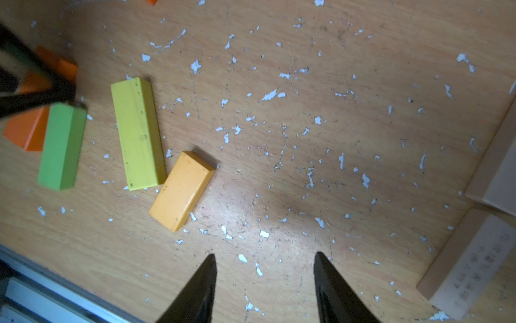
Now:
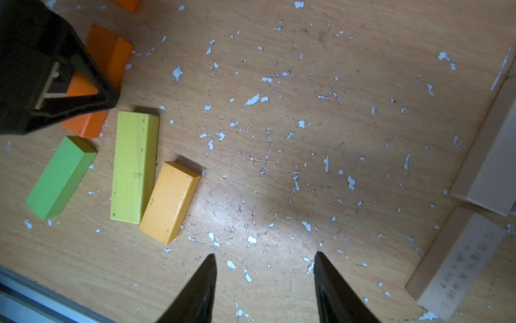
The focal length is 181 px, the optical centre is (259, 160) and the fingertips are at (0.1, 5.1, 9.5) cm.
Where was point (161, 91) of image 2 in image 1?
[178, 83]
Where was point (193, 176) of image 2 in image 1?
[209, 170]
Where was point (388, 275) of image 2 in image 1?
[400, 273]
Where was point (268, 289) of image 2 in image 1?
[279, 284]
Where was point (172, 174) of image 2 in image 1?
[188, 164]
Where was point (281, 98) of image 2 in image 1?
[298, 95]
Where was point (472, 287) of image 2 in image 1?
[484, 289]
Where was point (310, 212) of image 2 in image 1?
[323, 208]
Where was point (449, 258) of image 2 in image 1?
[463, 258]
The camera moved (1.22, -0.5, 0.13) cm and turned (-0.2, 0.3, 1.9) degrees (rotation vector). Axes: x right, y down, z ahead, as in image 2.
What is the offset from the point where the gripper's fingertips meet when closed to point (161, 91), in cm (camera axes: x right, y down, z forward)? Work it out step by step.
In image 1: (178, 83)
Lens distortion: small, but non-square pixels can throw off triangulation
Depth ≈ 16.4 cm
Right of the camera ≈ -8.9 cm
Down from the camera ≈ -5.9 cm
Offset = (right, down, depth) - fingertips = (-8.9, -5.9, 16.4) - (0.1, 5.1, 9.5) = (-9.0, -11.0, 6.9) cm
If I closed now, would that point be between the fingertips? no
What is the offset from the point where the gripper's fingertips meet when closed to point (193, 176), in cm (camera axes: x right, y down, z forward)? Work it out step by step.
In image 1: (209, 170)
Lens distortion: small
Corrected for the turn = (209, 170) rotated by (0.2, -0.3, -1.9) degrees = (208, 171)
Parallax in x = 208 - 193 = 15 px
Pixels from centre = 208 - 259 = -51 px
Depth = (focal length × move right - pixels from centre × move ahead) / parallax = (181 × 1.22 - (-51) × 0.13) / 15 = (220.82 - (-6.63)) / 15 = 227.45 / 15 = 15.2 cm
Right of the camera = (x - centre x) × depth / focal length = (193 - 259) × 15.2 / 181 = -5.5 cm
Down from the camera = (y - centre y) × depth / focal length = (176 - 160) × 15.2 / 181 = 1.3 cm
Offset = (right, down, depth) - fingertips = (-5.5, 1.3, 15.2) - (0.1, 5.1, 9.5) = (-5.6, -3.8, 5.7) cm
If I closed now, would that point be between the fingertips? no
